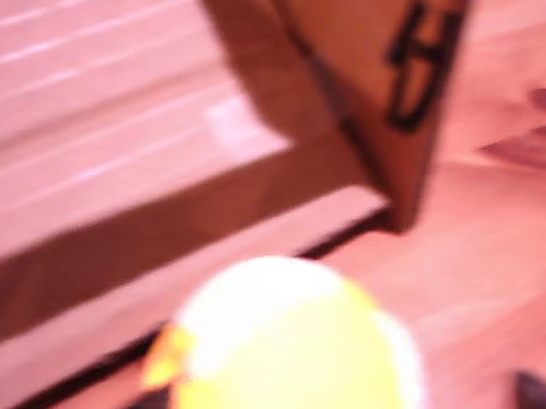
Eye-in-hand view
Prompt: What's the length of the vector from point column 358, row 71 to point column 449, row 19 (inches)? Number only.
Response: 1.4

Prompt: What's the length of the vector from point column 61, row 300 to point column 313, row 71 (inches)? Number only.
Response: 3.5

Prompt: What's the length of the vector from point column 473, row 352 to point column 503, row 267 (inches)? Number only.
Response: 1.1

